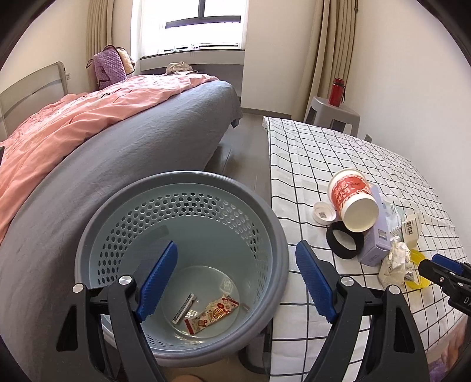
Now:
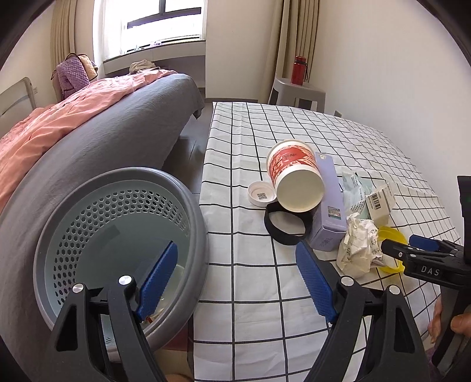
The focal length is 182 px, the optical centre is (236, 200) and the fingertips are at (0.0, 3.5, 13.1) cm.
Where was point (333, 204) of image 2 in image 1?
[381, 228]
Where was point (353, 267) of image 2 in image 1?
[391, 280]
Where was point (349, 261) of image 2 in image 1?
[389, 275]
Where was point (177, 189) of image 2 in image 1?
[257, 201]
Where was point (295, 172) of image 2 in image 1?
[361, 199]
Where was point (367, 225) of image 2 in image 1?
[403, 247]
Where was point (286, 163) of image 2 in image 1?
[353, 191]
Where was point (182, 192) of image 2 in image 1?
[262, 204]
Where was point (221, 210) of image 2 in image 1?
[292, 224]
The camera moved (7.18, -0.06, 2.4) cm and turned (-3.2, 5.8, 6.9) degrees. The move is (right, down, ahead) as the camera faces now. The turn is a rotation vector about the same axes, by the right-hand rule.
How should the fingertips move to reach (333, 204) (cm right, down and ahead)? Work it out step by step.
In image 1: (381, 228)
Lens distortion: too large to triangulate
Estimated depth ≈ 18.4 cm
Right of the camera ≈ 11.0 cm
Down from the camera ≈ 0.5 cm
From the fingertips = (right, down, depth) − fingertips = (11.0, 0.5, 18.4) − (0.0, 3.5, 13.1) = (11.0, -3.0, 5.3) cm
Would closing now pinch that exact spot? no
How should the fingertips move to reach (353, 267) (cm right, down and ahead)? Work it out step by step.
In image 1: (391, 280)
Lens distortion: too large to triangulate
Estimated depth ≈ 15.2 cm
Right of the camera ≈ 12.3 cm
Down from the camera ≈ 7.1 cm
From the fingertips = (right, down, depth) − fingertips = (12.3, 7.1, 15.2) − (0.0, 3.5, 13.1) = (12.3, 3.6, 2.1) cm
Would closing now pinch that exact spot? no
